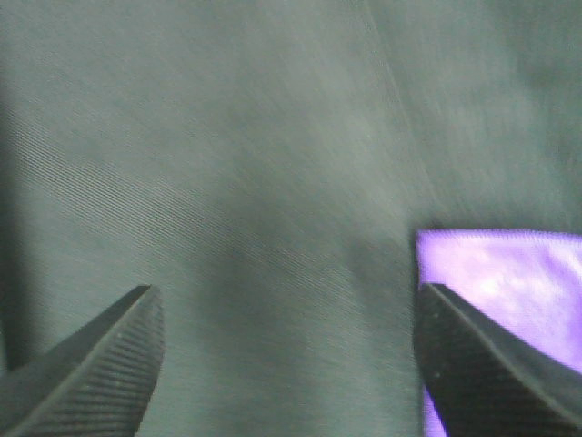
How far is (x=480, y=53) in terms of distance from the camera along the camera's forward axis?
369 mm

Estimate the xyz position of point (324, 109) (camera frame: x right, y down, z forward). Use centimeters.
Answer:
(2.7, -6.8, 34.4)

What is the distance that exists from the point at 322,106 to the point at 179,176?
120mm

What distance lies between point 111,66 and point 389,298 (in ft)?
0.87

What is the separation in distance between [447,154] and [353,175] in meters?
0.08

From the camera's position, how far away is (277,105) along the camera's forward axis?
1.122 feet

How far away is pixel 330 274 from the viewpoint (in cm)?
31.4

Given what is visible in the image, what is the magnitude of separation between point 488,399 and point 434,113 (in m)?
0.30

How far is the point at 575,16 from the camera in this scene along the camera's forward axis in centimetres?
38.6

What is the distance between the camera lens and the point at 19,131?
1.046 ft

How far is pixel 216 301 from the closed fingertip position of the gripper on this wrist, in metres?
0.19

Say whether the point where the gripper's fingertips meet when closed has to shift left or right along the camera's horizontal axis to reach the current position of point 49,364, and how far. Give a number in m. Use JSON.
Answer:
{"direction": "left", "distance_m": 0.042}

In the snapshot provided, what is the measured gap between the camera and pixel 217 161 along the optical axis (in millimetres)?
327

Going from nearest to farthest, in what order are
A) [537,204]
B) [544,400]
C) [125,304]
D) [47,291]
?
1. [544,400]
2. [125,304]
3. [47,291]
4. [537,204]

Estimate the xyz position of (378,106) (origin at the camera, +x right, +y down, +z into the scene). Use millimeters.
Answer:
(69, -71, 349)

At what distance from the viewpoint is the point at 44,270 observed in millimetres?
299

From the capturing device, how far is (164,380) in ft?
0.95

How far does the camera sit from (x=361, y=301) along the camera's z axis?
31.2 cm

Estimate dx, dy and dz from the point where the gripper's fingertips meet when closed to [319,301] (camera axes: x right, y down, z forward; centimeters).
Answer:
(2.1, 3.9, 18.9)

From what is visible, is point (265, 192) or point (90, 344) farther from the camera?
point (265, 192)

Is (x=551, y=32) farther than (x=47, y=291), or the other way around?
(x=551, y=32)

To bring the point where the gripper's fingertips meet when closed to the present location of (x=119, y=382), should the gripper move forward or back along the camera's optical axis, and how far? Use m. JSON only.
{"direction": "back", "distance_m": 0.029}

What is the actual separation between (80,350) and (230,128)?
0.862ft

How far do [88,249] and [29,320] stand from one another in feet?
0.18

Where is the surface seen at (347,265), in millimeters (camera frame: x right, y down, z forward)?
(41, 47, 317)

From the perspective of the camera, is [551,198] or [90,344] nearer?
[90,344]

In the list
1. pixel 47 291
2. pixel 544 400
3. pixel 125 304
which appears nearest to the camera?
pixel 544 400
